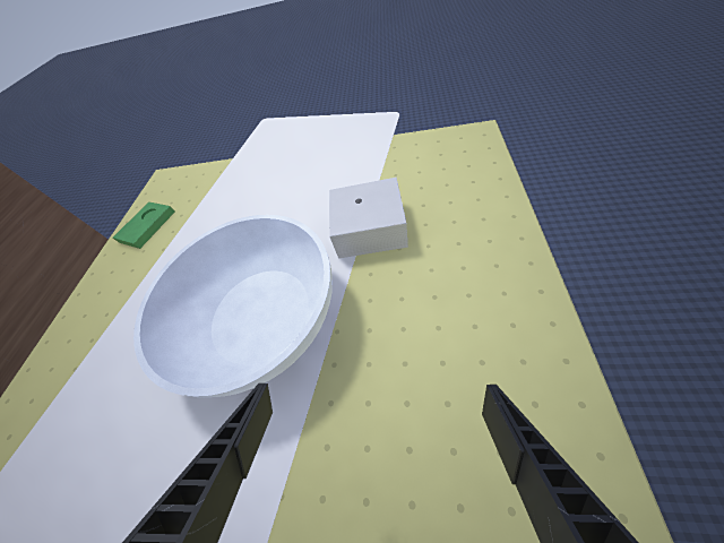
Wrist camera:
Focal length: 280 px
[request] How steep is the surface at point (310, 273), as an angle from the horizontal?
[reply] ~45 deg
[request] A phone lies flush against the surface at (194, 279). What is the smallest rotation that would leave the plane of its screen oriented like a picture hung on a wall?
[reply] ~31 deg
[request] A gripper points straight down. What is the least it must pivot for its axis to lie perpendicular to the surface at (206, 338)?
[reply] ~37 deg
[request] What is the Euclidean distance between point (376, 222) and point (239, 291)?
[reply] ~15 centimeters
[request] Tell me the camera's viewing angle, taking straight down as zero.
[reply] ~35 deg
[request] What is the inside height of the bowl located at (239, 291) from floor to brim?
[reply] ~5 centimeters
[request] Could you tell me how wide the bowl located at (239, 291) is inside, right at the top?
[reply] ~15 centimeters
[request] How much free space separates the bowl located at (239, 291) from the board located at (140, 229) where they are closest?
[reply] ~14 centimeters
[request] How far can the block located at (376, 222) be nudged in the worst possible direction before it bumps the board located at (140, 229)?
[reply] ~23 centimeters
